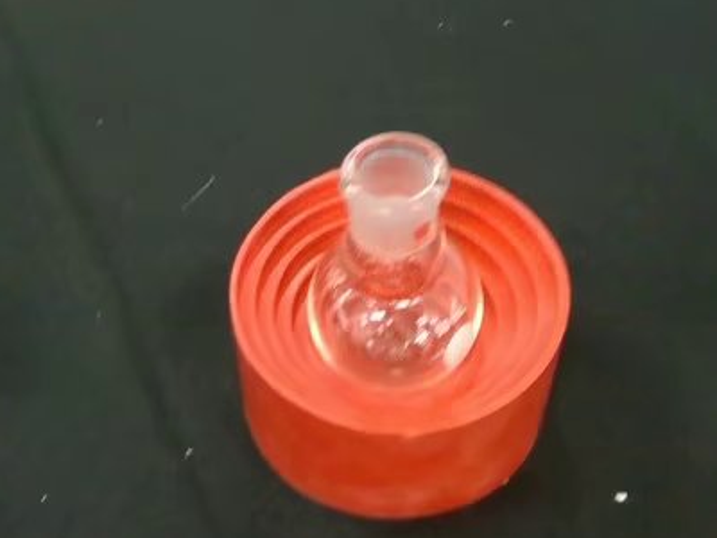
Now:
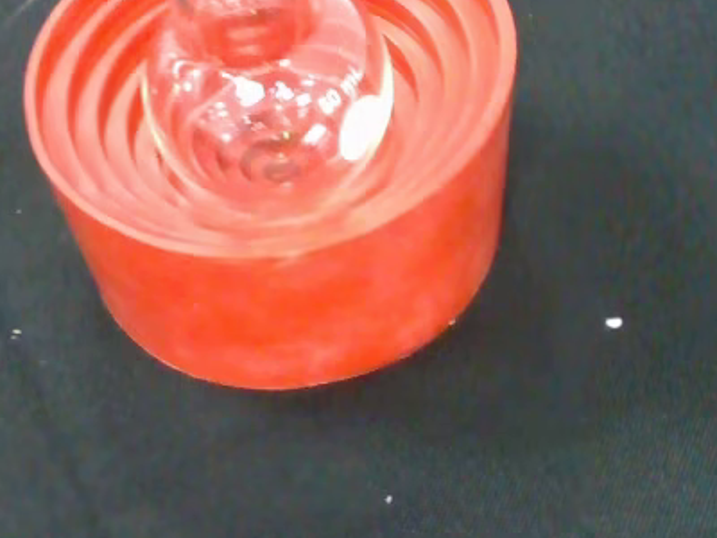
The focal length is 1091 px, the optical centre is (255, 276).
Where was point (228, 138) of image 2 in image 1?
[369, 344]
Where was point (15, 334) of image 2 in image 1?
[188, 453]
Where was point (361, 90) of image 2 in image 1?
[462, 321]
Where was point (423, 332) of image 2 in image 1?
[486, 488]
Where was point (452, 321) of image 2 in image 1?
[505, 481]
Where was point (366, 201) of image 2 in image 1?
[459, 397]
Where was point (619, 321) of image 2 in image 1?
[624, 496]
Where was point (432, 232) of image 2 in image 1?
[504, 425]
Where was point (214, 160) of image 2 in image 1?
[356, 356]
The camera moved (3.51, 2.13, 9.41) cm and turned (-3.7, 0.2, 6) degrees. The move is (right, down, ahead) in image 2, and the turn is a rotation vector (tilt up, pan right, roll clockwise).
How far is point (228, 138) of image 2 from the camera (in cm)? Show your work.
In image 1: (369, 344)
Lens distortion: small
Corrected for the turn = (369, 344) rotated by (3.7, -0.2, -6) degrees = (368, 262)
Disparity in x = 368 - 228 = 140 px
Pixels from centre = 368 - 255 = 113 px
Depth = (focal length * move right - pixels from centre * move ahead) / disparity = (1091 * 3.51 - 113 * 9.41) / 140 = (3829.41 - 1063.33) / 140 = 2766.08 / 140 = 19.8 cm
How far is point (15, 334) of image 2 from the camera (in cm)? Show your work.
In image 1: (188, 453)
Lens distortion: small
Corrected for the turn = (188, 453) rotated by (3.7, -0.2, -6) degrees = (200, 388)
Disparity in x = 200 - 15 = 185 px
Pixels from centre = 200 - 255 = -55 px
Depth = (focal length * move right - pixels from centre * move ahead) / disparity = (1091 * 3.51 - (-55) * 9.41) / 185 = (3829.41 - (-517.55)) / 185 = 4346.96 / 185 = 23.5 cm
